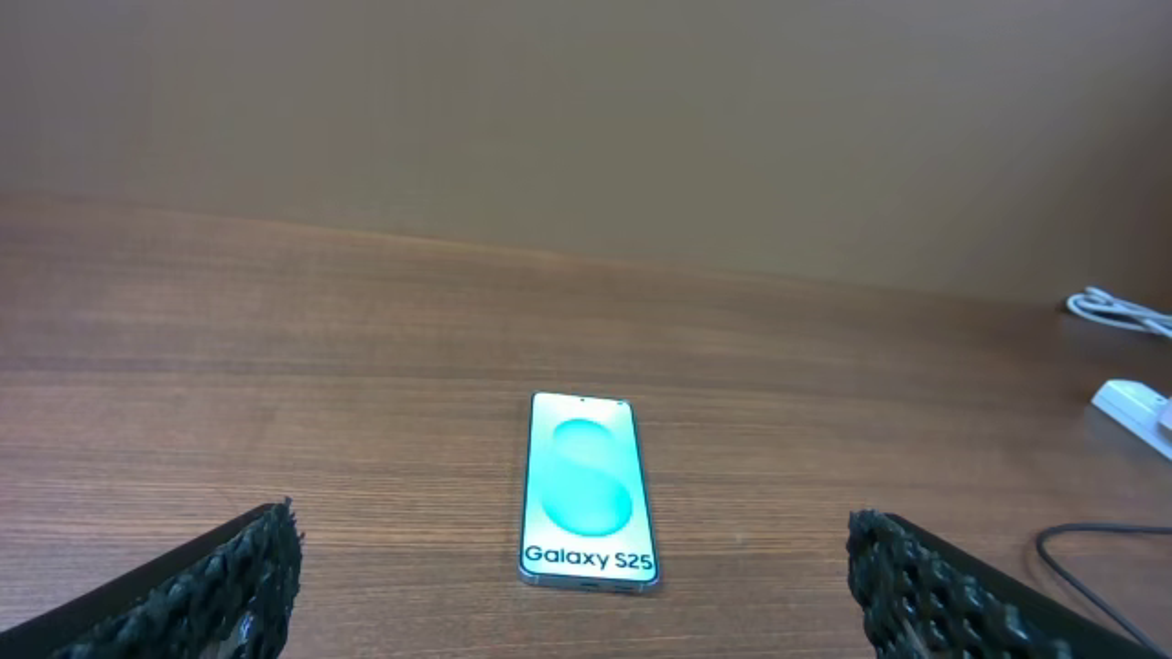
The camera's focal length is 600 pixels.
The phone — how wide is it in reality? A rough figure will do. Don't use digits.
Sixty-nine millimetres

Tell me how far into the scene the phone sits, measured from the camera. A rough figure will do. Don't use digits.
Three hundred seven millimetres

